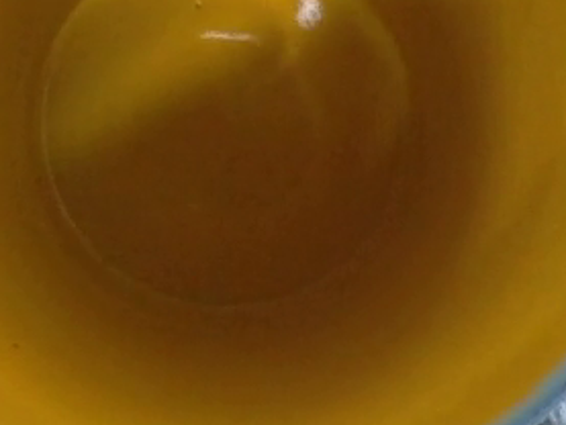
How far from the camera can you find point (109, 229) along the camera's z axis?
0.135 meters

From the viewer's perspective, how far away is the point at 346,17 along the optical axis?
0.443 feet

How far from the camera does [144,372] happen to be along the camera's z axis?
98mm

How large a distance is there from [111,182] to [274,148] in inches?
1.00

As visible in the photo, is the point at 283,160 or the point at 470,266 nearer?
the point at 470,266

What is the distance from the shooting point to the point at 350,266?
13.3 centimetres

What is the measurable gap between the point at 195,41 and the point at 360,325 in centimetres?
5.2

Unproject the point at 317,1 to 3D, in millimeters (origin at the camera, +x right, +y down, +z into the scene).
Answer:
(5, -31, 135)

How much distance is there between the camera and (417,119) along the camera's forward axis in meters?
0.131

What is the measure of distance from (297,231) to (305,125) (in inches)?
0.64

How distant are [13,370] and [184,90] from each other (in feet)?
0.209

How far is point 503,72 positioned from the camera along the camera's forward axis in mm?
108

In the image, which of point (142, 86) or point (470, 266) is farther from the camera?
point (142, 86)

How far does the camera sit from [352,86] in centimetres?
13.6

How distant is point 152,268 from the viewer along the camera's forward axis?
0.447 ft

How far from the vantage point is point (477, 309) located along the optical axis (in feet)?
0.305

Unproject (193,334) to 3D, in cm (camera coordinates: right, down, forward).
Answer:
(-1.2, 1.7, 11.9)

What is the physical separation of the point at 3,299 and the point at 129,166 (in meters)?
0.045

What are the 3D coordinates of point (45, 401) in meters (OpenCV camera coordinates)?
(-0.022, 0.018, 0.080)

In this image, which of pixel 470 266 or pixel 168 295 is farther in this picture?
pixel 168 295
